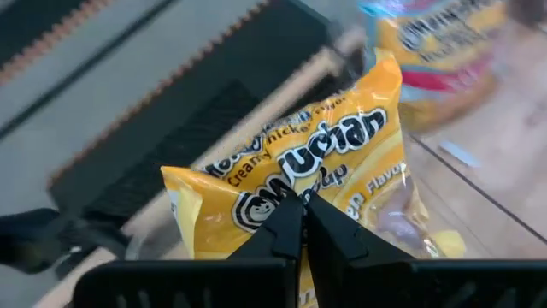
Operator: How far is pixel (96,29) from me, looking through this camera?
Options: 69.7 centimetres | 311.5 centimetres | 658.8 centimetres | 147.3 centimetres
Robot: 147.3 centimetres
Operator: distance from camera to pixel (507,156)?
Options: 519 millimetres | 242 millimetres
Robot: 242 millimetres
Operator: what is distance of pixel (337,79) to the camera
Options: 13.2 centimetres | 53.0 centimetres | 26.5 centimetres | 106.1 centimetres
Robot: 26.5 centimetres
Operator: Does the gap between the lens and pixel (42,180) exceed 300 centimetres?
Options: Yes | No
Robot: No
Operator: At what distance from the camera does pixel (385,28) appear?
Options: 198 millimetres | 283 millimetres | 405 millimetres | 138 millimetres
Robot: 198 millimetres
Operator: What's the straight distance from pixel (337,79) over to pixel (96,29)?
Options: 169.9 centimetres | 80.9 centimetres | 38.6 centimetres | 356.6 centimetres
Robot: 169.9 centimetres
